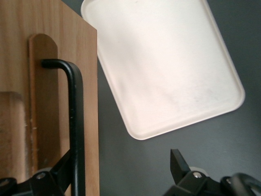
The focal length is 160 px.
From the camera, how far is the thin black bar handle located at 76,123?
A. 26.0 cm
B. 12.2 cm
B
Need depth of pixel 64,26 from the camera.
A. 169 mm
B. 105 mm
A
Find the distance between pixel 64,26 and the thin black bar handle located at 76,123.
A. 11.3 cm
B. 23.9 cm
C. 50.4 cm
A
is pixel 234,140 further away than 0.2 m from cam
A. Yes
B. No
A
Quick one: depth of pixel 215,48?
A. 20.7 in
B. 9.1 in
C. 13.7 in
C
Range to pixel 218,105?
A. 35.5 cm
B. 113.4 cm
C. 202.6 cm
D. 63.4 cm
A
